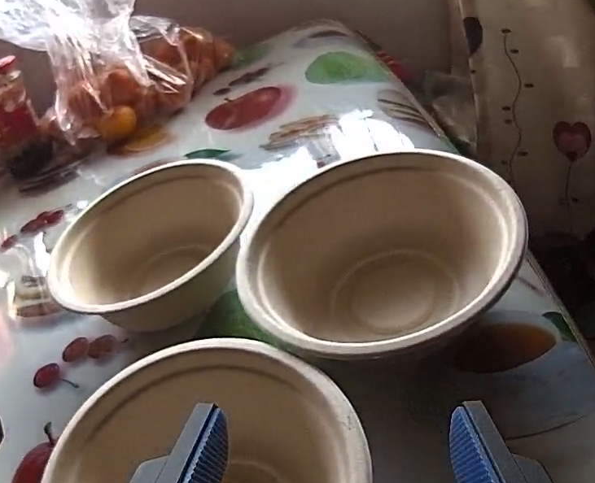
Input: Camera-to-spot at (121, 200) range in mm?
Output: 319 mm.
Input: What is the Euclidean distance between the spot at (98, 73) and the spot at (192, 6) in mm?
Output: 236 mm.
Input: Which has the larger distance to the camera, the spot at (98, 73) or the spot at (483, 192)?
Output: The spot at (98, 73).
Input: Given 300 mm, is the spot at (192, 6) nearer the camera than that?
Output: No.
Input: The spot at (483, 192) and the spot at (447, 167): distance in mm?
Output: 26 mm.
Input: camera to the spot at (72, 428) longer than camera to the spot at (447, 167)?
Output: No.
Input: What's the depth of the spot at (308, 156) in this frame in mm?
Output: 383 mm.
